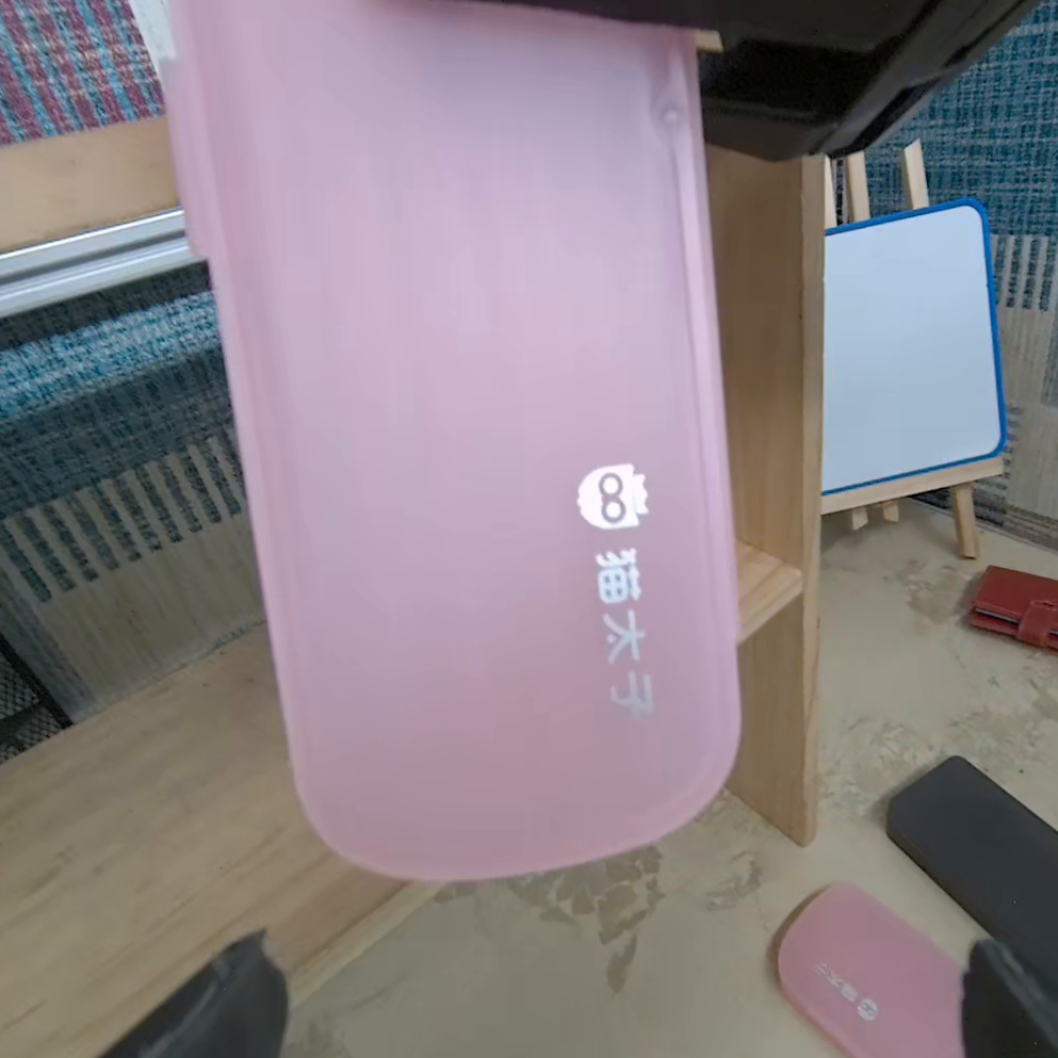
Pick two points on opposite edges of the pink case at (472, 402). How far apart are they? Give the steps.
True size ≈ 7.6 cm
Opposite edges: (235, 421), (719, 383)
Size in pixels = √((719 − 235)² + (421 − 383)²) = 485 px
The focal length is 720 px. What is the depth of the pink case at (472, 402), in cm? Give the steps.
Depth = focal length × true size / size in pixels = 720 × 7.6 / 485 = 11.3 cm
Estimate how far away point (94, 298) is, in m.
0.459
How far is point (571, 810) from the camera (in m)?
0.121
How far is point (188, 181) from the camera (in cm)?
10.4
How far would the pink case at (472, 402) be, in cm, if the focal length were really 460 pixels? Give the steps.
Depth = focal length × true size / size in pixels = 460 × 7.6 / 485 = 7.2 cm
